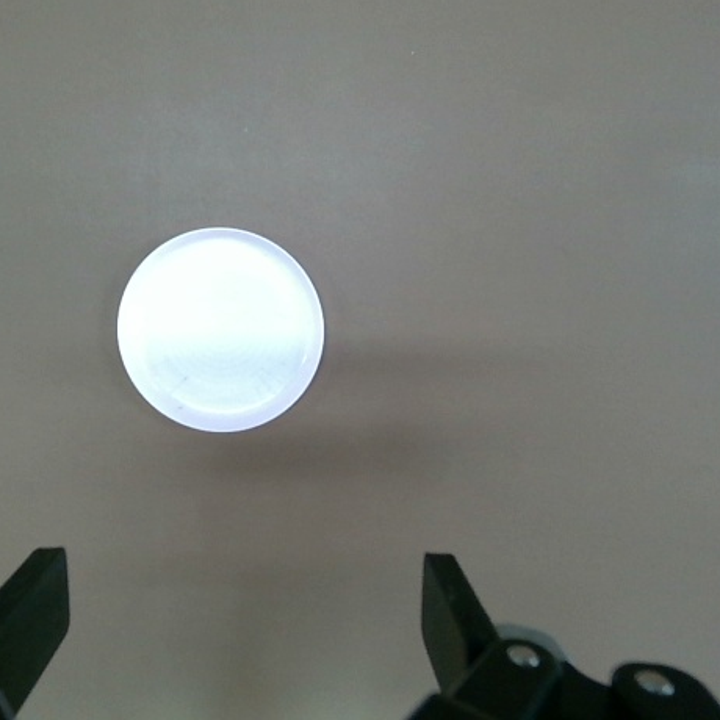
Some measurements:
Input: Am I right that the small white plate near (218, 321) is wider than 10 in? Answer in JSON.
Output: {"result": false}
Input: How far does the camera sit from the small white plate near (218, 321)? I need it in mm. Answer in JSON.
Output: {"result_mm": 553}
